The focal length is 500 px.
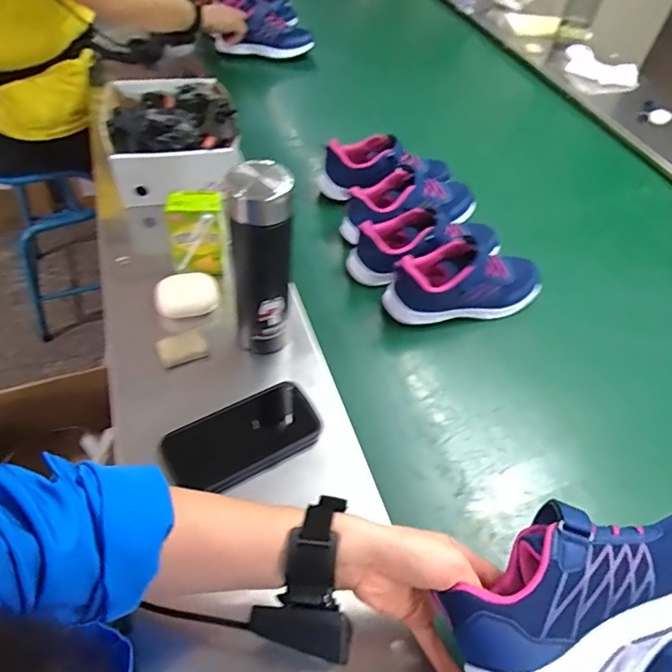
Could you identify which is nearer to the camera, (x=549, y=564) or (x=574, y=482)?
(x=549, y=564)

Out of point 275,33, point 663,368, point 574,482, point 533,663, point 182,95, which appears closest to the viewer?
point 533,663

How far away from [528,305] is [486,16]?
1053 millimetres

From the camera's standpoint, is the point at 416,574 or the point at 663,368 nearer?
the point at 416,574

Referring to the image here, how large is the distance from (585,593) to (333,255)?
23.46 inches

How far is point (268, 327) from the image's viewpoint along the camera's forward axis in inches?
22.39

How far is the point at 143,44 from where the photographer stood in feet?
3.48

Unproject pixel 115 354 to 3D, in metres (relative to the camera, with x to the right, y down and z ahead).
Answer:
(-0.245, 0.021, 0.554)

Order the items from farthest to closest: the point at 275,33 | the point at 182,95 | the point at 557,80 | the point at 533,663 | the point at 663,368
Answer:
1. the point at 557,80
2. the point at 275,33
3. the point at 182,95
4. the point at 663,368
5. the point at 533,663

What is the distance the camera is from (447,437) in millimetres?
576

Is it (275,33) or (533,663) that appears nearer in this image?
(533,663)

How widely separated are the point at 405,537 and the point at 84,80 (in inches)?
44.53

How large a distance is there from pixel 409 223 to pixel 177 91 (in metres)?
0.45

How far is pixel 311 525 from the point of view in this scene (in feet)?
1.18

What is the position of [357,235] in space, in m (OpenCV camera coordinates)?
(0.031, -0.142, 0.706)

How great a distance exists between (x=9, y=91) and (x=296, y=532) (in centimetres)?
112.6

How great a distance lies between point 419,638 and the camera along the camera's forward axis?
0.38 meters

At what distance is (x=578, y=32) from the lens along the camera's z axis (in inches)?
47.58

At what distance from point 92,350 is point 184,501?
122.6cm

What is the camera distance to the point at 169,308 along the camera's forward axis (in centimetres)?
61.4

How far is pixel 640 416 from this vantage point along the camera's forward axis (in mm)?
625

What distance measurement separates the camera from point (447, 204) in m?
0.78

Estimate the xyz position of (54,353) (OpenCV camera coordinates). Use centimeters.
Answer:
(-79.9, 4.9, 141.5)
